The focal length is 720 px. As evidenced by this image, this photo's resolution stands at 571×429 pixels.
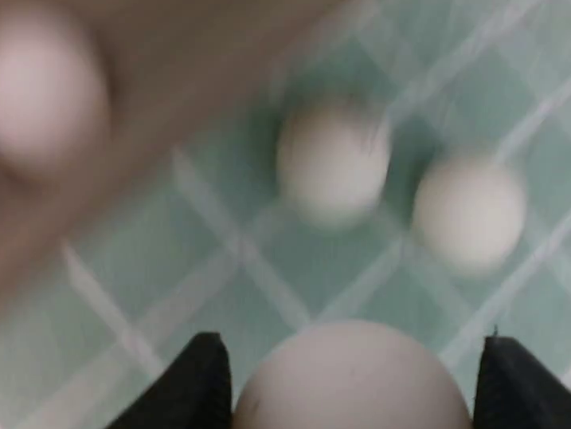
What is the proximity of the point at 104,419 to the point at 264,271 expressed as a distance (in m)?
0.07

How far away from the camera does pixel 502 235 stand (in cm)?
26.0

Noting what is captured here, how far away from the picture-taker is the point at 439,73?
26.9 cm

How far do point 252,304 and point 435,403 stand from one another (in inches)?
5.05

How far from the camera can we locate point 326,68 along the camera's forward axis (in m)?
0.26

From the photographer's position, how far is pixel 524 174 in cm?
27.0

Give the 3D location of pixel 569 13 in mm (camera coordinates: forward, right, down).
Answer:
(289, 117, -83)

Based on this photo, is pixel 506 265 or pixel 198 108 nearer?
pixel 198 108

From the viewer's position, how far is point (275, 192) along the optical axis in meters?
0.24

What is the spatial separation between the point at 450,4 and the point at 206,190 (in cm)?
12.2

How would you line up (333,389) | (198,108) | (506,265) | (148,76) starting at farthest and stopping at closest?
(506,265) → (148,76) → (198,108) → (333,389)

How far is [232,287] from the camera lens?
9.30 inches

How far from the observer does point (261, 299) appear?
0.24m

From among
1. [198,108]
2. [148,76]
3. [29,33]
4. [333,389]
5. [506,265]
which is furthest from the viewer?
[506,265]

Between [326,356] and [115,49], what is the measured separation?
15.6 cm

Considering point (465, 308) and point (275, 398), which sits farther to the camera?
point (465, 308)

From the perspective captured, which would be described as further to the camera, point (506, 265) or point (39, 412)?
point (506, 265)

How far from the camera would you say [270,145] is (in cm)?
24.8

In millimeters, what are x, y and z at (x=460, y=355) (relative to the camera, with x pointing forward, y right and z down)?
(250, 62, 50)

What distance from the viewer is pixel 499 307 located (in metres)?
0.26

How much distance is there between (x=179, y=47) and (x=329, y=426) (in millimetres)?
168

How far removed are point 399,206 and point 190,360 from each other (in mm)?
160

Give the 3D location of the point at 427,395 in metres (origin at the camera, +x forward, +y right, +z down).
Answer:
(0.113, 0.023, 0.029)
